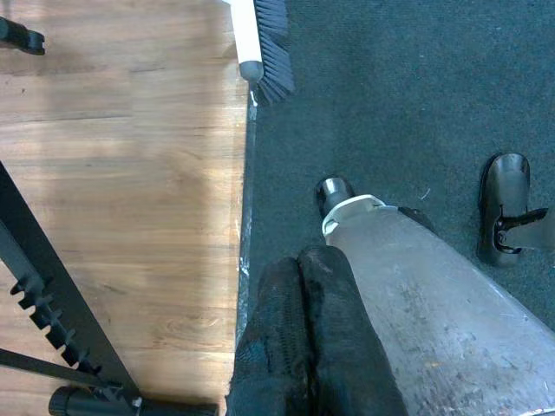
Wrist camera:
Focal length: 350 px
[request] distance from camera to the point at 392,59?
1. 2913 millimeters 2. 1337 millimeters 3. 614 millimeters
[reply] 3
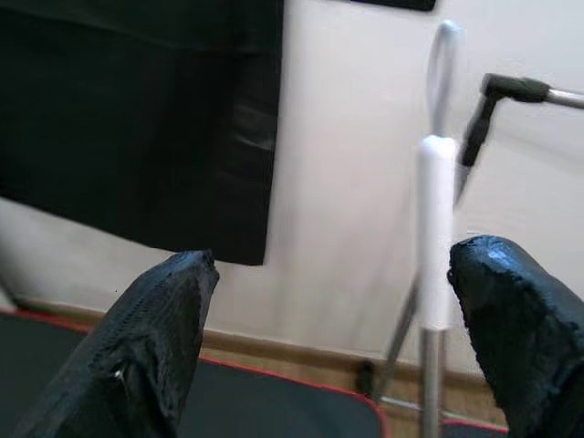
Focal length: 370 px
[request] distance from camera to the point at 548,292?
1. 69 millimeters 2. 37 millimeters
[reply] 1
